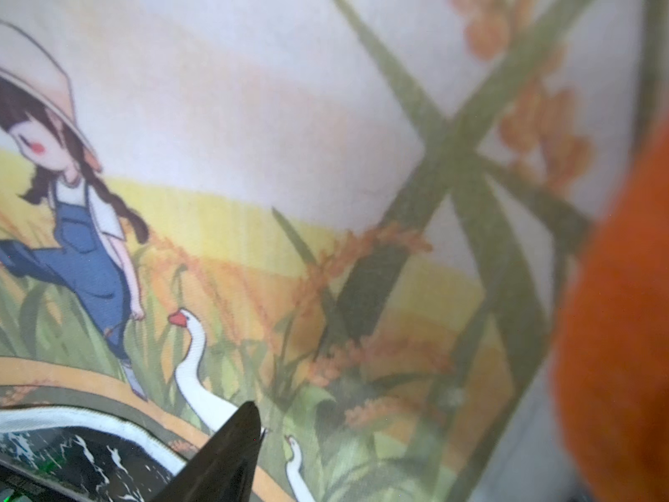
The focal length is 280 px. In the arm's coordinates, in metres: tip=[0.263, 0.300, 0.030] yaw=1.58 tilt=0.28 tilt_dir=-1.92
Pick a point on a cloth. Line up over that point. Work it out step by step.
Cloth: at (77, 265)
Going straight down, the gripper lands at: (363, 414)
Offset right in the image ≈ -0.107 m
Offset up in the image ≈ 0.040 m
Image right, in the arm's axes = (cos(yaw), sin(yaw)) = (cos(1.58), sin(1.58)) = (-0.009, 1.000)
Image up, in the arm's axes = (-sin(yaw), cos(yaw)) = (-1.000, -0.009)
Move = offset right · image right + offset up · image up = -0.107 · (-0.009, 1.000) + 0.040 · (-1.000, -0.009) = (-0.039, -0.107) m
New position = tip + move = (0.263, 0.300) + (-0.039, -0.107) = (0.224, 0.193) m
Length of the move = √((-0.039)² + (-0.107)²) = 0.114 m
Already lined up (within 0.02 m)? 0.114 ≥ 0.02, so no
